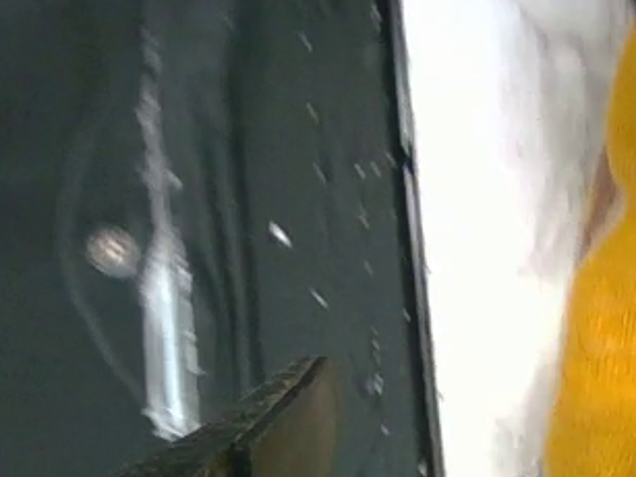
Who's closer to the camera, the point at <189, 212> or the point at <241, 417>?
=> The point at <241, 417>, by the look of it.
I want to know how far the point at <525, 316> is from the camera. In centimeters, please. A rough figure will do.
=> Estimated at 22 cm.
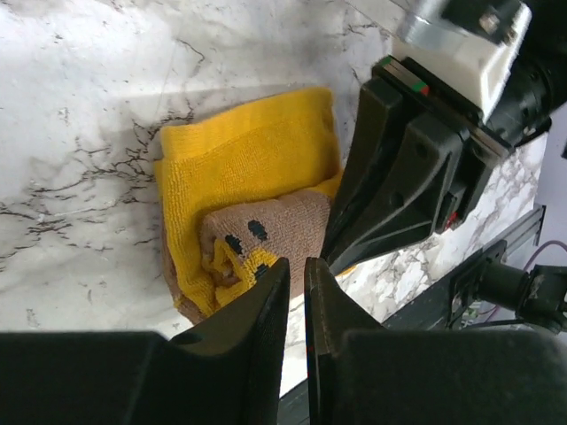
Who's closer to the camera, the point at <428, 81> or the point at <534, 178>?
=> The point at <428, 81>, by the look of it.
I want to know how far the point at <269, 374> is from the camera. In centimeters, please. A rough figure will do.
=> Estimated at 8 cm.
